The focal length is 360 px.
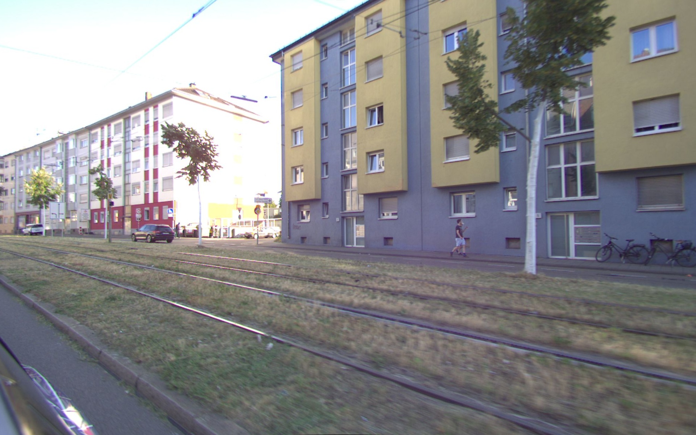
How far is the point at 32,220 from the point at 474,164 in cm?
8041

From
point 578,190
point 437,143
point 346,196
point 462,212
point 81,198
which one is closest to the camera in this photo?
point 578,190

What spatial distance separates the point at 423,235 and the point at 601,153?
8.99 metres

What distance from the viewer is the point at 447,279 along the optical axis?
8.91 metres

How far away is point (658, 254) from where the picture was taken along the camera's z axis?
13.2 meters

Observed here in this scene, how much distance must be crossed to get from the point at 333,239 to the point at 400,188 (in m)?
6.60

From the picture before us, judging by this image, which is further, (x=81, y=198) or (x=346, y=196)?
(x=81, y=198)

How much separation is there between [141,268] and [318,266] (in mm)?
5190

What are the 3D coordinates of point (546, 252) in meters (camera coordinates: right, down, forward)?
(9.07, 1.57, 16.04)

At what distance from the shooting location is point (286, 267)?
10.7 m

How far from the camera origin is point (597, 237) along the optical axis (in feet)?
49.4

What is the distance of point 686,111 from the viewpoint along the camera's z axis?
12750mm

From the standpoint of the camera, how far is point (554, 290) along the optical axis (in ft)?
24.9

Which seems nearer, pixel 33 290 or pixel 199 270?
pixel 33 290

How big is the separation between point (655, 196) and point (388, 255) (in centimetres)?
1173

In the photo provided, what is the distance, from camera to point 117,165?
48924 millimetres

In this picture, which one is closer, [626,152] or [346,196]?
[626,152]

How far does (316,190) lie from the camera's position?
25.5 metres

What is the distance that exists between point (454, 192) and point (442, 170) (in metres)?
1.30

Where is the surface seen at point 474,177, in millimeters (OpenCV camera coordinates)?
(6470, -1862, 17732)

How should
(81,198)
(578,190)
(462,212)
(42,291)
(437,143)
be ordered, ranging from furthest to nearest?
(81,198) → (462,212) → (437,143) → (578,190) → (42,291)

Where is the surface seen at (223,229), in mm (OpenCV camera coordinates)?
(-13892, 1520, 42121)

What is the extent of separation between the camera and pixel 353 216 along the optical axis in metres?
23.7
